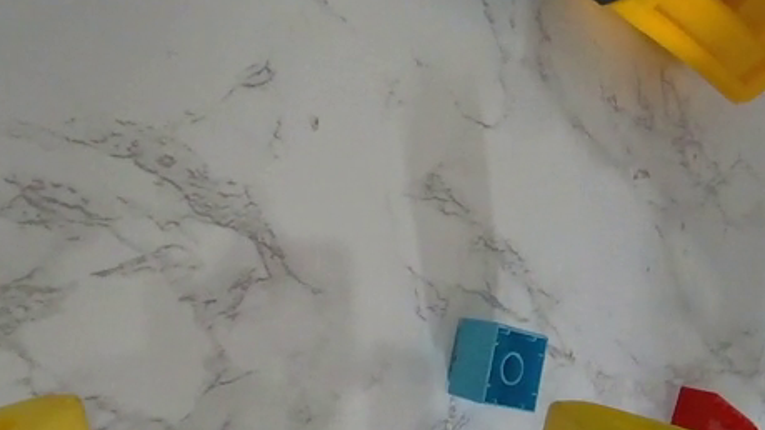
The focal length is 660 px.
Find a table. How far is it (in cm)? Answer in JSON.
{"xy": [112, 82], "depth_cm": 19.7}
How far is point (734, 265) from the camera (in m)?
0.391
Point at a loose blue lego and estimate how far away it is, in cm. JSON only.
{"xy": [497, 365], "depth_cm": 25.5}
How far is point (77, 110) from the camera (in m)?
0.192
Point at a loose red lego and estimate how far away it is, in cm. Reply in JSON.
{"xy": [712, 414], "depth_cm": 34.5}
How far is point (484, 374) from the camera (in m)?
0.253
